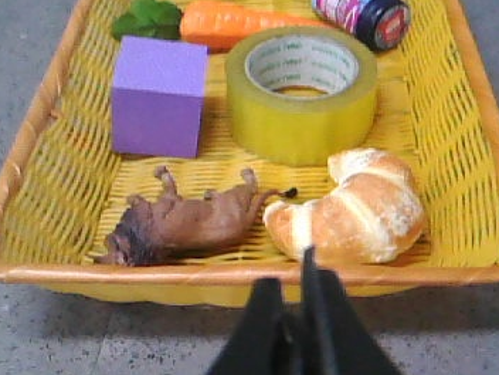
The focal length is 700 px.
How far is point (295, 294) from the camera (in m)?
0.103
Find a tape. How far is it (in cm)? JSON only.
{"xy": [291, 128], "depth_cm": 46.4}
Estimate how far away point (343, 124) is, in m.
0.471
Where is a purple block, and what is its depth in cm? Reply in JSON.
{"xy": [158, 75], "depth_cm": 46.4}
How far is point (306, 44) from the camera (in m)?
0.529
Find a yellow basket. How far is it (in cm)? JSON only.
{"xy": [57, 199], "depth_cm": 42.0}
